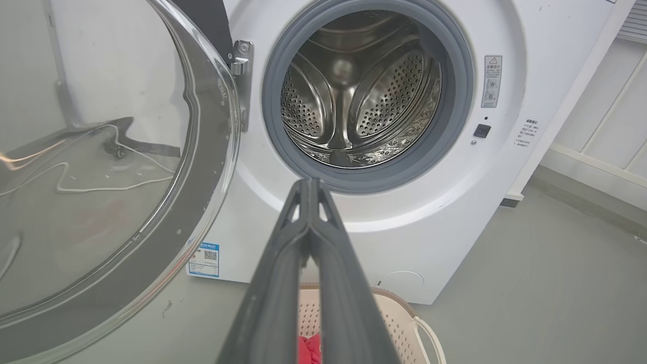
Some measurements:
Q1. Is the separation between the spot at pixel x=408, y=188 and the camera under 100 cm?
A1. yes

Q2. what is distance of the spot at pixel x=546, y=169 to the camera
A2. About 161.2 cm.

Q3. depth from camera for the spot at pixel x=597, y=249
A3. I'd estimate 110.6 cm.

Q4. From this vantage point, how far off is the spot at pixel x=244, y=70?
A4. It's 39.5 cm away.

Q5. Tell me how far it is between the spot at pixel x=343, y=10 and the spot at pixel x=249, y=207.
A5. About 36.4 cm apart.

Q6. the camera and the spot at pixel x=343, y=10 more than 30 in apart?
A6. no

